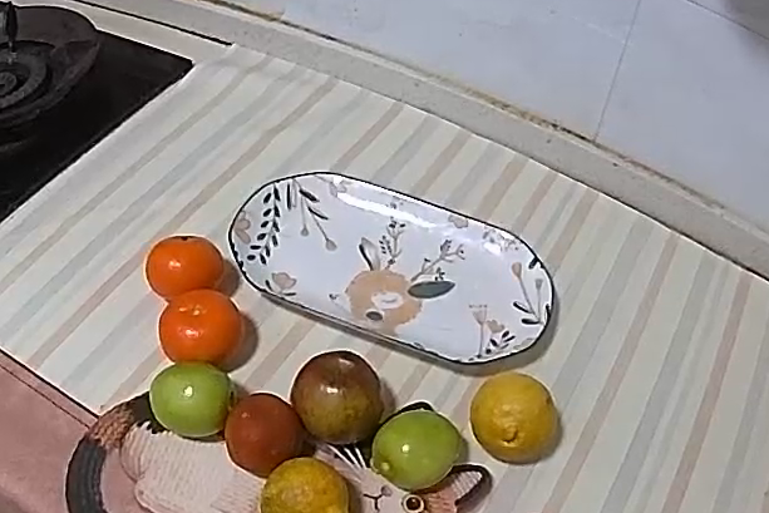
the bare plate depth: 65.3 centimetres
the bare plate overall length: 28.4 centimetres
